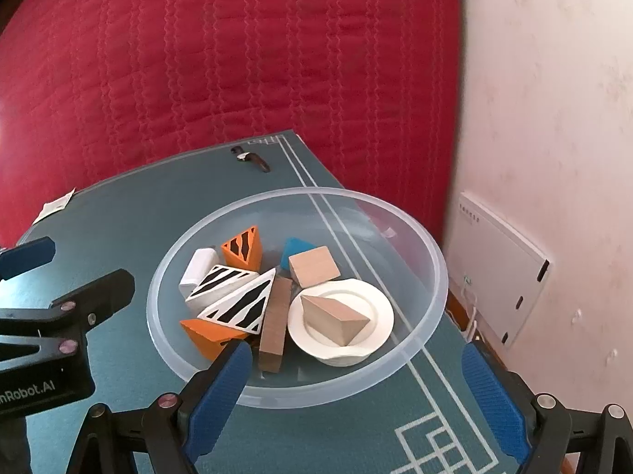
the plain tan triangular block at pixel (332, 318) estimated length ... 0.04 metres.
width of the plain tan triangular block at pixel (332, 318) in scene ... 0.02 metres.
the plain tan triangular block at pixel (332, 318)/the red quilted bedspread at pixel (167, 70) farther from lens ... The red quilted bedspread.
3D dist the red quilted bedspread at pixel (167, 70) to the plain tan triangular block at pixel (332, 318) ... 0.71 metres.
